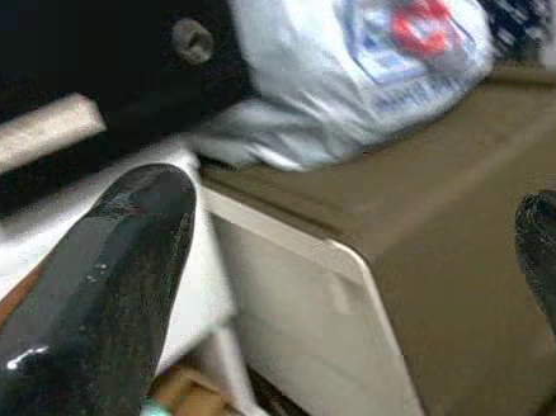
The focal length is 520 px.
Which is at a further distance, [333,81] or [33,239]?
[333,81]

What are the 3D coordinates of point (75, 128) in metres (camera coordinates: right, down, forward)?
(-0.123, -0.049, 0.324)

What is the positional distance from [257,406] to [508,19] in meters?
1.08

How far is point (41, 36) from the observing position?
0.29 metres

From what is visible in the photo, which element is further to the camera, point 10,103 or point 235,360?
point 235,360

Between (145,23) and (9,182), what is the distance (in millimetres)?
126

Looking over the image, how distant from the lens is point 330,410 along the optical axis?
48.1 centimetres

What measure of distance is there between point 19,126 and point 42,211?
0.191 feet

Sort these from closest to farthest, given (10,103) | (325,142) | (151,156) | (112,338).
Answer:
(112,338) < (10,103) < (151,156) < (325,142)

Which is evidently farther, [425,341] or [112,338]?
[425,341]

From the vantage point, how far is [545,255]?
0.09 metres

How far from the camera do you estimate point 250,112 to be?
456mm

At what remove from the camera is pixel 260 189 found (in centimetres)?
41.7

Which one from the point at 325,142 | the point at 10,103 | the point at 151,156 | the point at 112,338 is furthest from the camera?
the point at 325,142

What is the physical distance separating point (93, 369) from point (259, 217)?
323mm

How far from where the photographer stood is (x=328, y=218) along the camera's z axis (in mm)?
354

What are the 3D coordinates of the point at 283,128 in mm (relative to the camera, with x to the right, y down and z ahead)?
(5, -70, 453)

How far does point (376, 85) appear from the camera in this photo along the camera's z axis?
1.436 feet

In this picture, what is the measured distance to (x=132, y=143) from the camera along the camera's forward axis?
1.153 feet

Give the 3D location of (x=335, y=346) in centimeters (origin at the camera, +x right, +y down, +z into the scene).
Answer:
(4.4, 10.5, 39.7)

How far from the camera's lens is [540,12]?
1.20 m

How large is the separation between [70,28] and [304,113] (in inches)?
7.75

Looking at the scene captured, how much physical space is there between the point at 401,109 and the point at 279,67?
0.12m
